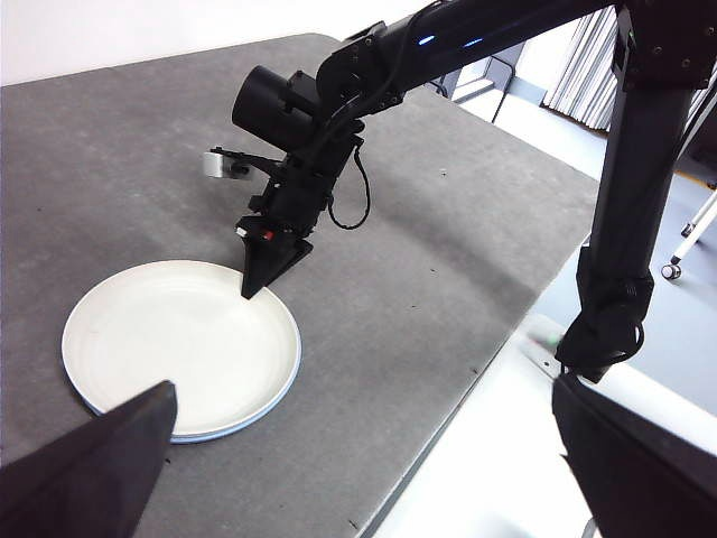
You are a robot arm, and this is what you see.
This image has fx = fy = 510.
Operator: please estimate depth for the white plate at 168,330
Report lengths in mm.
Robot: 503 mm from the camera.
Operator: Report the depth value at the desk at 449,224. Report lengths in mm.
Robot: About 764 mm.
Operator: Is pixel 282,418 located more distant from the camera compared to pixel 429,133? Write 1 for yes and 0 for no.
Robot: 0
